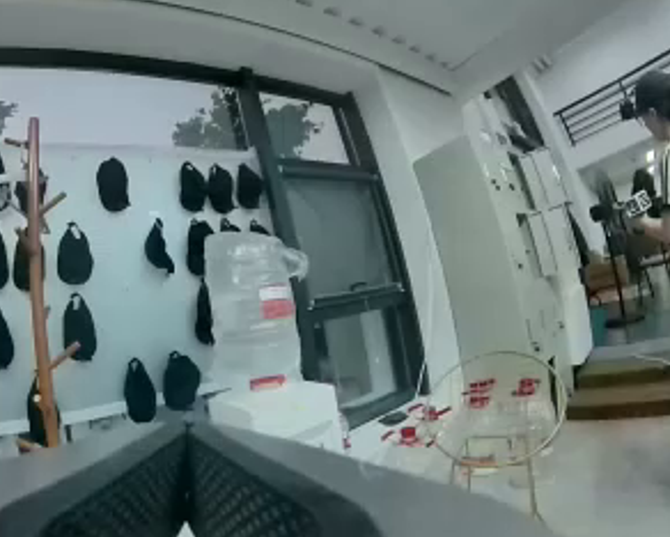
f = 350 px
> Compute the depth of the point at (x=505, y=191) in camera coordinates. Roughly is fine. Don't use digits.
two hundred twenty-two centimetres
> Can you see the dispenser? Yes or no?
yes
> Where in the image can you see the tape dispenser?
tape dispenser not found
